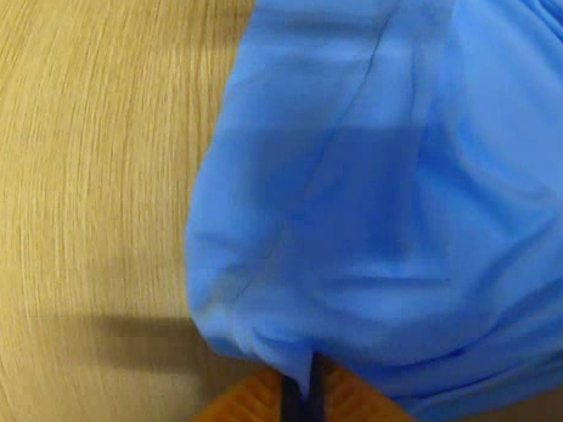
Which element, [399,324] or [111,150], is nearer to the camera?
[399,324]

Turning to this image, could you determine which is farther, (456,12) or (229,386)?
(456,12)

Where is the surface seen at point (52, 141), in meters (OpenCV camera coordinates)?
(-0.117, -0.039, 0.171)

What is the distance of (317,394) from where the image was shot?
115 millimetres

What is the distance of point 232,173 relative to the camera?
0.542 ft

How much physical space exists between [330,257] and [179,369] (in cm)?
8.7

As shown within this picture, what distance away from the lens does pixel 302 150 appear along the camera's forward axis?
16.6 centimetres

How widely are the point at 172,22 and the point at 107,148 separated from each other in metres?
0.085

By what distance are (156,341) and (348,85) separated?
0.157 metres

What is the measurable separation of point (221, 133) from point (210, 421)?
0.429ft

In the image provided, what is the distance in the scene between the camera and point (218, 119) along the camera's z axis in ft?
0.558

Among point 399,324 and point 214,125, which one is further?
point 214,125

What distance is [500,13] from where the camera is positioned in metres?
0.178

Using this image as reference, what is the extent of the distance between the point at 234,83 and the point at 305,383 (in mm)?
148

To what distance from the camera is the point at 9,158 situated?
169mm

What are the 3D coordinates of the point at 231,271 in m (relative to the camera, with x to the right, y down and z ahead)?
(-0.020, 0.028, 0.156)

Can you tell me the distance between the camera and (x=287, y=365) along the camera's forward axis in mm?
129

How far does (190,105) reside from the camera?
174 mm

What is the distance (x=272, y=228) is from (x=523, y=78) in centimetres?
16.3

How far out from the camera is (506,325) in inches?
5.91

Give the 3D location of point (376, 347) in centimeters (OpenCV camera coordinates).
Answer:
(3.7, 6.2, 14.4)
